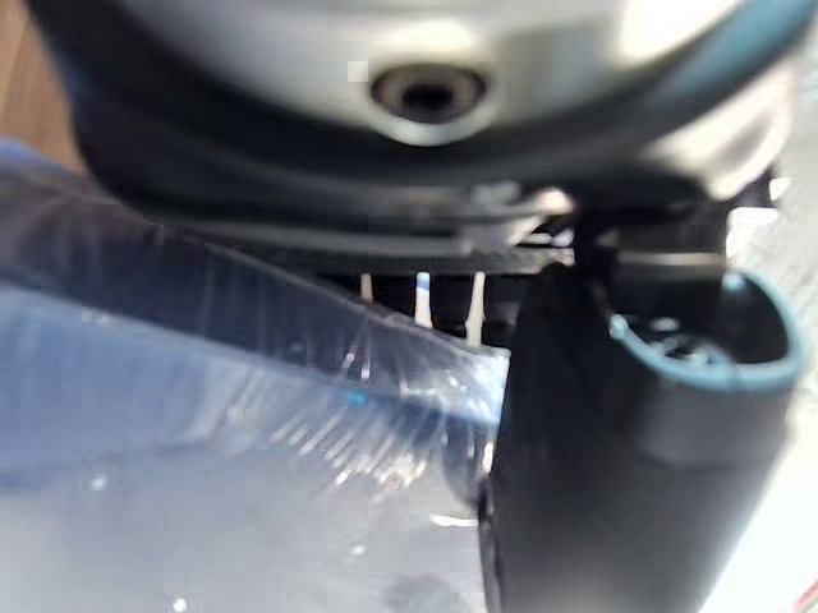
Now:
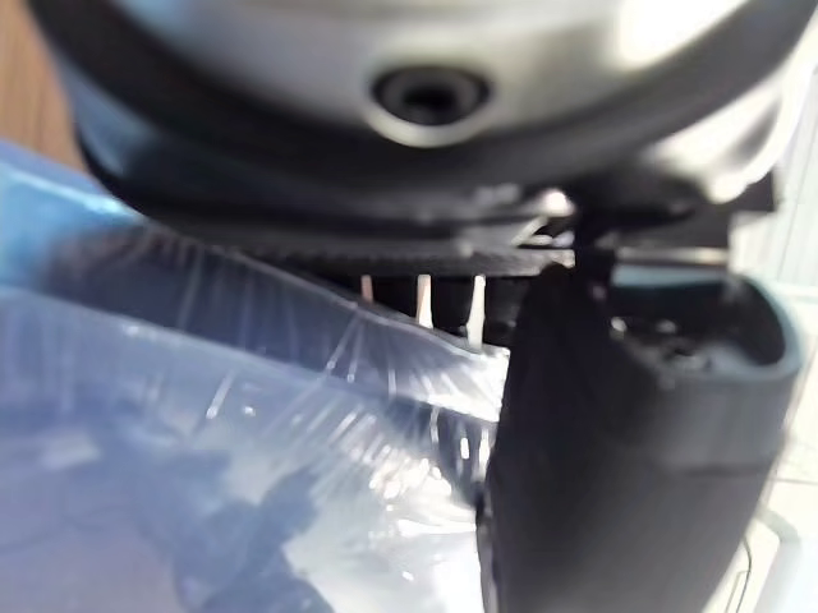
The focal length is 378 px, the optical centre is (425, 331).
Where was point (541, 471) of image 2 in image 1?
on the gripper
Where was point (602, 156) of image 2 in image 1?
on the gripper
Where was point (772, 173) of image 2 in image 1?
on the gripper
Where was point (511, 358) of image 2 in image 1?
on the gripper
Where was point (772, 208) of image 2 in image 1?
on the gripper
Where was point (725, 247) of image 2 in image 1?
on the gripper
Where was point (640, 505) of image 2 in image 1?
on the gripper
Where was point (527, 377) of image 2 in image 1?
on the gripper
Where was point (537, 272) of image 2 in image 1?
on the gripper
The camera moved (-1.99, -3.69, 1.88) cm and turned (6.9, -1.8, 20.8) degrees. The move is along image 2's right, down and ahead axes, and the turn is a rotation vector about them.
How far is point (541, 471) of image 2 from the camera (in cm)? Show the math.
Same point in image 1: it moves with the camera, so can't triangulate
Depth ≈ 6.3 cm
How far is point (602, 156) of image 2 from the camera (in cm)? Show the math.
Same point in image 1: it moves with the camera, so can't triangulate
Depth ≈ 4.4 cm
